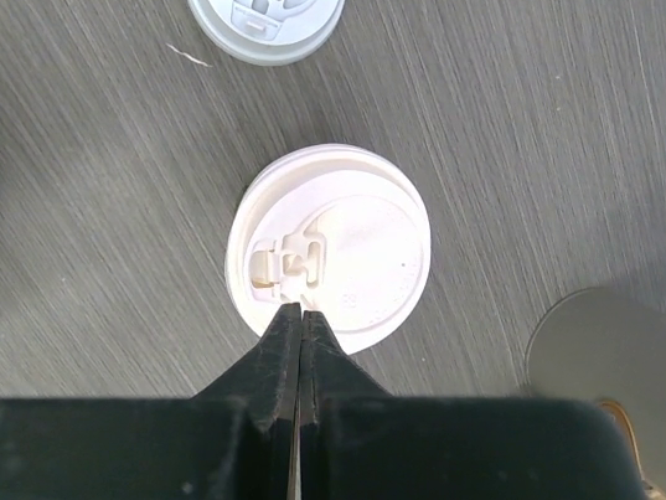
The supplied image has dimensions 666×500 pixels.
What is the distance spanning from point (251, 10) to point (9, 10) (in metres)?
0.122

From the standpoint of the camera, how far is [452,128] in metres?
0.322

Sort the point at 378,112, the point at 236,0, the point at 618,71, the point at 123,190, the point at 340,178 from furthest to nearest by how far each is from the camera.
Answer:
the point at 618,71, the point at 378,112, the point at 123,190, the point at 236,0, the point at 340,178

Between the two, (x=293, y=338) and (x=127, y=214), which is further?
(x=127, y=214)

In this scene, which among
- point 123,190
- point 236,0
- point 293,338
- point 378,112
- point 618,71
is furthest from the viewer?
point 618,71

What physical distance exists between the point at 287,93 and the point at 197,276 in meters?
0.123

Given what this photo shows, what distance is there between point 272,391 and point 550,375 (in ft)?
1.115

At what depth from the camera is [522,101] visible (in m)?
0.332

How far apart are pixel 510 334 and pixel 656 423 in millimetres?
114

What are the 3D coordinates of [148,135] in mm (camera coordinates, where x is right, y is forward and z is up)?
(-105, 270, 64)

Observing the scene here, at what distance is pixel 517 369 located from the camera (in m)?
0.388

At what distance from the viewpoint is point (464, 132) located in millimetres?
325

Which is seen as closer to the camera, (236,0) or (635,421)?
(236,0)

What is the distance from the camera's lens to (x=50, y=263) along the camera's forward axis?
0.271 m

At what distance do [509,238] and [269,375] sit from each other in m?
0.302

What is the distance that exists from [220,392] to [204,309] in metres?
0.233

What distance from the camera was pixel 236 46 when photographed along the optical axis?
0.265m

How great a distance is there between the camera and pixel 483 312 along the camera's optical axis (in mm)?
365

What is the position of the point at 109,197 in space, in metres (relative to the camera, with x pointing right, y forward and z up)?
(-0.128, 0.272, 0.030)

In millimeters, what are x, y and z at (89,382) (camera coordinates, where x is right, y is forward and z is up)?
(-152, 293, -83)

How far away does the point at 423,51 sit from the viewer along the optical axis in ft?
0.999

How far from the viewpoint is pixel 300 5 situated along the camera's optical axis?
0.263m

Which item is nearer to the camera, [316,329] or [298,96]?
[316,329]
